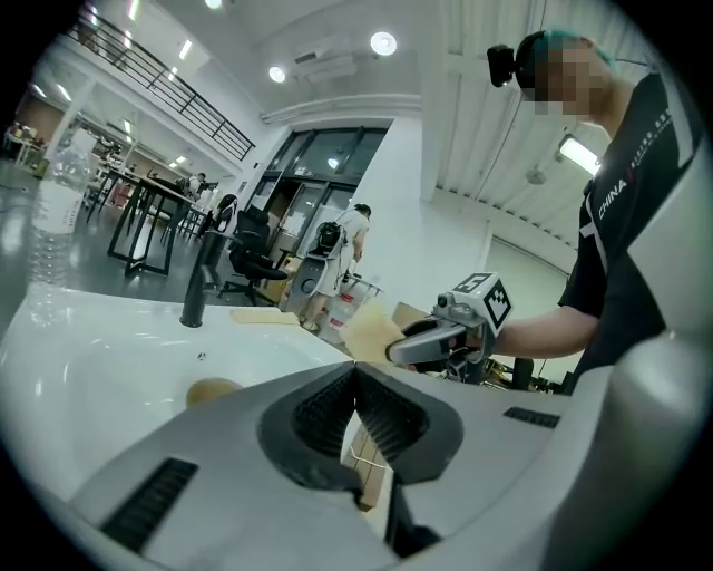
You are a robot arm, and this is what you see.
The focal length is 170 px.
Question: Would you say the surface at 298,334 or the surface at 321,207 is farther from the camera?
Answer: the surface at 321,207

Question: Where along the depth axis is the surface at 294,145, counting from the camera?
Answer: about 4.19 meters

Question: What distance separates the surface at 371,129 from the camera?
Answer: about 3.45 meters

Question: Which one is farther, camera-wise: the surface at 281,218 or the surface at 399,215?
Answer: the surface at 281,218

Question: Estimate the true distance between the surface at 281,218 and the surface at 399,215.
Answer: about 3.04 meters

